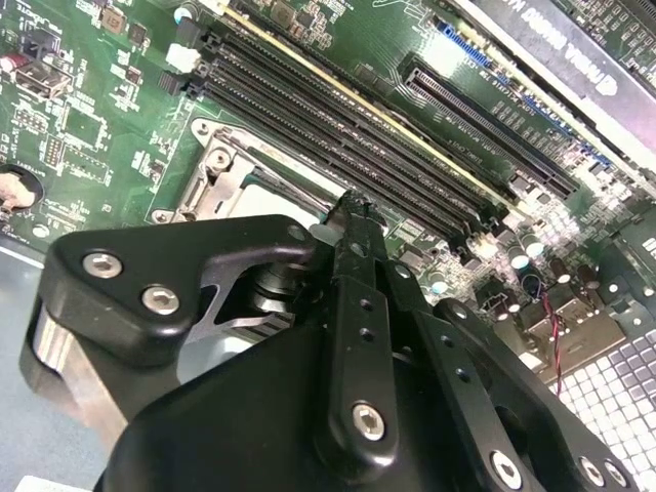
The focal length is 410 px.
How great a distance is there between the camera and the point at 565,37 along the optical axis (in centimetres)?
8.5

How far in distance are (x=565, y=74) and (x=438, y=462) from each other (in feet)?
0.276

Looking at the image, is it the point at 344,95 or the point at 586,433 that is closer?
the point at 586,433

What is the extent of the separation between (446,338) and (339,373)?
35mm

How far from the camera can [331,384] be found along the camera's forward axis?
6.7cm

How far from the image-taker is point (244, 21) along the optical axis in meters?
0.119

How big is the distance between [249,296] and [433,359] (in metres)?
0.049

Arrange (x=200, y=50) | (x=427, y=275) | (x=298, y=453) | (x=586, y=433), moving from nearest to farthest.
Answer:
1. (x=298, y=453)
2. (x=586, y=433)
3. (x=200, y=50)
4. (x=427, y=275)

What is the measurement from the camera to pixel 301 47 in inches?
5.93

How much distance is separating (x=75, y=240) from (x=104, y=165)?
13.6cm

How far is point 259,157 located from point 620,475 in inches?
6.15

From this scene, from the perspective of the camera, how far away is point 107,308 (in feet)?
0.211

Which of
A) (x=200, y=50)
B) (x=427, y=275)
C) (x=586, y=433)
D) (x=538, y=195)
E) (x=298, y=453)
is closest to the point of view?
(x=298, y=453)

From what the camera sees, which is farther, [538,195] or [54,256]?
[538,195]

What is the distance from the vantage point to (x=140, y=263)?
75 mm

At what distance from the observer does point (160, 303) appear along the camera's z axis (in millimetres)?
69

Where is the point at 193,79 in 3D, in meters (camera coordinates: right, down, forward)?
(-0.050, -0.062, 0.151)

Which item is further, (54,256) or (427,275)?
(427,275)

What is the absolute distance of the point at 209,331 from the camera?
9.7 cm

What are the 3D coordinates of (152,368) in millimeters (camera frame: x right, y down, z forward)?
(-30, 21, 69)

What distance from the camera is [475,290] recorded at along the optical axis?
22.3 centimetres

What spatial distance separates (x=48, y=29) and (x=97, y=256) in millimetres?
135

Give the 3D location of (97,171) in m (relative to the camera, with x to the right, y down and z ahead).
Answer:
(-0.108, -0.034, 0.191)
